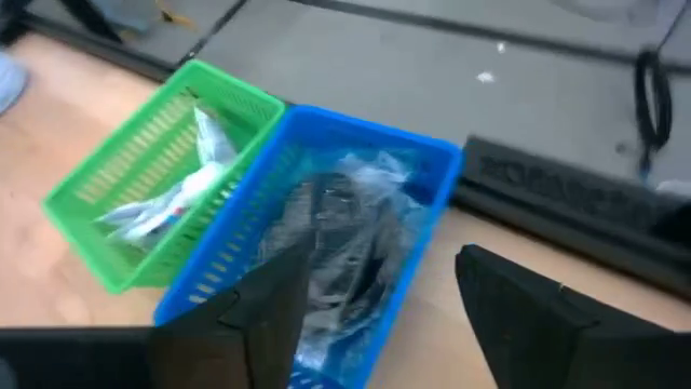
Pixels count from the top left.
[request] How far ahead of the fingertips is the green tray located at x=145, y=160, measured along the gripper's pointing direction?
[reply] 17 centimeters.
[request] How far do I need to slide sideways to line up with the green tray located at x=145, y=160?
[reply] Left 17 centimeters.
